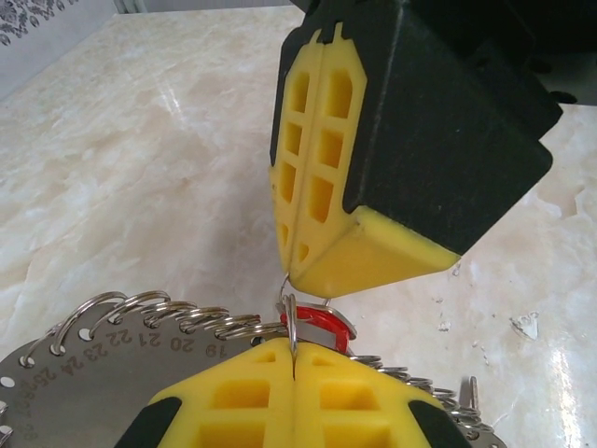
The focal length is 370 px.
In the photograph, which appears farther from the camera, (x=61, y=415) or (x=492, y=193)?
(x=61, y=415)

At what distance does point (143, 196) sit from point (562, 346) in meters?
0.310

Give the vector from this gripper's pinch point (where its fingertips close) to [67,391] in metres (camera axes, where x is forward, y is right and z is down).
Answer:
(0.034, -0.080, 0.024)

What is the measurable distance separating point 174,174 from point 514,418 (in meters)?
0.297

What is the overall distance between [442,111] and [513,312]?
0.179 meters

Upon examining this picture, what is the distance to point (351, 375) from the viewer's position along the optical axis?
2.87 inches

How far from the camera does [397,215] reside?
7.5cm

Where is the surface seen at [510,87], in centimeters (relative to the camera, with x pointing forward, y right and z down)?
(8.0, 4.8, -3.1)

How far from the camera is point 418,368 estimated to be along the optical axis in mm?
193

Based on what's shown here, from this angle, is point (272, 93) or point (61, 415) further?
point (272, 93)

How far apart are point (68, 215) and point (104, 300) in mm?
236

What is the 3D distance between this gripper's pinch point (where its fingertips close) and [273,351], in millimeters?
12

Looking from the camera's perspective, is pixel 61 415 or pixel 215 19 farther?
pixel 215 19

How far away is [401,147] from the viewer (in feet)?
0.227

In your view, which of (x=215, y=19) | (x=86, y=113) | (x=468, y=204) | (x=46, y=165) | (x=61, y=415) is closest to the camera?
(x=468, y=204)

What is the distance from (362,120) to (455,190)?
27 mm

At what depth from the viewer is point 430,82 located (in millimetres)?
66

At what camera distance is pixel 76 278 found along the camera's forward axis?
10.55 inches

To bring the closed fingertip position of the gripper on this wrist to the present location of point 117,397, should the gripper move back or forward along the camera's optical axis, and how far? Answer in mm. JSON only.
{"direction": "forward", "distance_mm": 35}

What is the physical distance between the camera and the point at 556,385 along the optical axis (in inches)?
6.98

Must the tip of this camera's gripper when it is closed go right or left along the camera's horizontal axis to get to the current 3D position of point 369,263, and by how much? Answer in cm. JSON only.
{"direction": "right", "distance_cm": 1.7}

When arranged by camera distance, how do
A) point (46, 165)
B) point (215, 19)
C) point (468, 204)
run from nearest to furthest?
point (468, 204), point (46, 165), point (215, 19)

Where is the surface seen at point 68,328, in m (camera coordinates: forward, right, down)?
(0.122, -0.075, 0.034)

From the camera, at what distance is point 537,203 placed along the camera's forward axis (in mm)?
248

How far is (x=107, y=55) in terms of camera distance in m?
0.530

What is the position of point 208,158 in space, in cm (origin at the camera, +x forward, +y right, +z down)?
(33.6, -7.7, -6.3)

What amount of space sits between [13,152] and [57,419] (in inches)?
14.82
